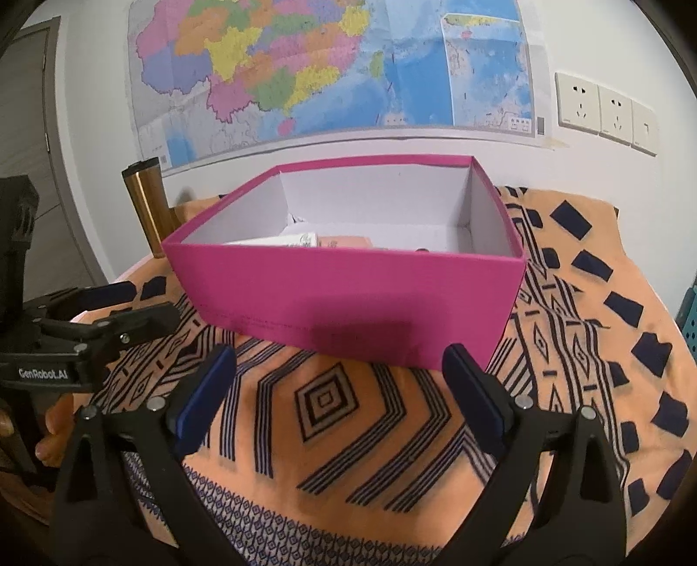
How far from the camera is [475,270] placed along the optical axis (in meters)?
0.13

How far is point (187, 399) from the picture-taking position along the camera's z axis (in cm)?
6.8

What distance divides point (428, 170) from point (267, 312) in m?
0.27

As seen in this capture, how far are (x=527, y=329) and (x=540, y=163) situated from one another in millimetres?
265

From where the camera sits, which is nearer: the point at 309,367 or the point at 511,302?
the point at 511,302

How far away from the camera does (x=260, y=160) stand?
17.97 inches

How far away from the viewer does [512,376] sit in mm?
165

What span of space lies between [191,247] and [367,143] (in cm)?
31.0

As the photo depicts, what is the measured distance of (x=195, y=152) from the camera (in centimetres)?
49.1

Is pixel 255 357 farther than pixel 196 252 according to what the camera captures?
Yes

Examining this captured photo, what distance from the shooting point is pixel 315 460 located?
0.14 metres

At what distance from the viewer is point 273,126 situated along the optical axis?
410 millimetres

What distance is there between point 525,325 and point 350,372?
16.6 cm

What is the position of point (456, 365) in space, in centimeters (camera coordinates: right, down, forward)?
(4.6, 3.6, 9.4)

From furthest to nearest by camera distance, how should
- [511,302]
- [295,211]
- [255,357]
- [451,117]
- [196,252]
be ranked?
[295,211] → [451,117] → [255,357] → [196,252] → [511,302]

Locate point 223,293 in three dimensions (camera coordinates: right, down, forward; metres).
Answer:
(-0.101, 0.016, 0.218)

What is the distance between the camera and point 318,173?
1.224 ft
